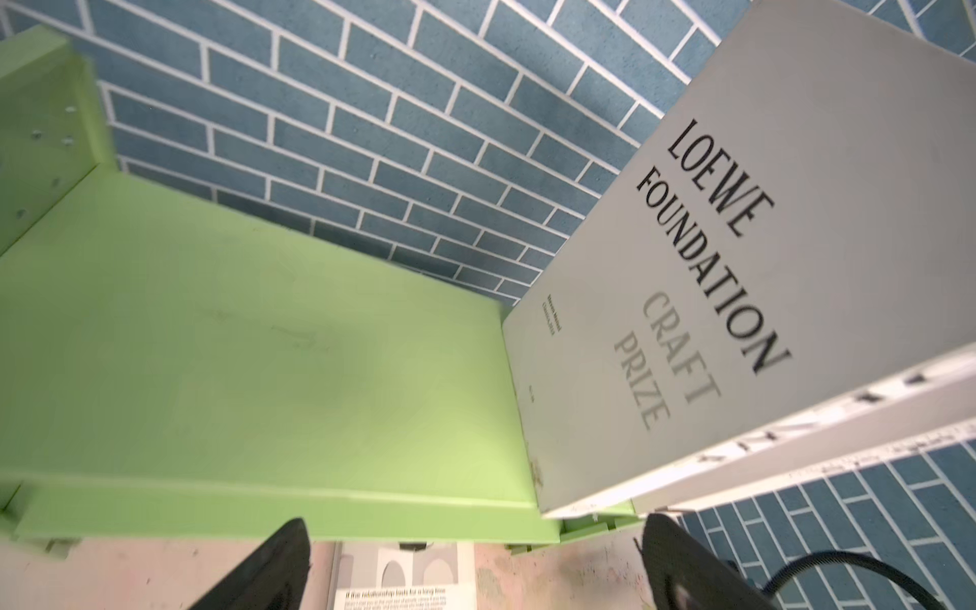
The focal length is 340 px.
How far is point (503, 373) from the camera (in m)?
0.320
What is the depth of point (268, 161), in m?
0.443
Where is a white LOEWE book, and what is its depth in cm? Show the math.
Location: (754, 299)
Edges: (696, 78), (802, 436)
Apparent span = sqrt((802 - 696)^2 + (436 - 78)^2) = 373 px
Physical span: about 18.3 cm
Depth = focal length * physical span / apparent span = 340 * 18.3 / 373 = 16.7 cm
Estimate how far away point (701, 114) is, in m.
0.189
